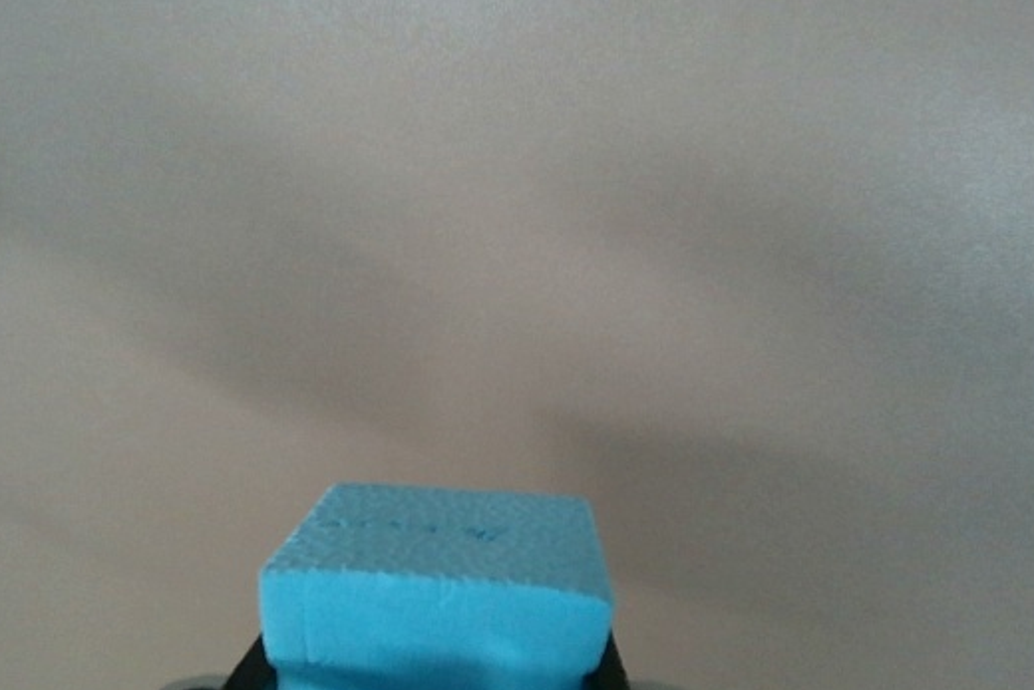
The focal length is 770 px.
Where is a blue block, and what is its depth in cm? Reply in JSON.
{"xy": [436, 619], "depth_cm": 12.5}
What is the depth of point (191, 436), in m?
0.322
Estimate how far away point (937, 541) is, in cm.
28.9
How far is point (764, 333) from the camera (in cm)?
26.9
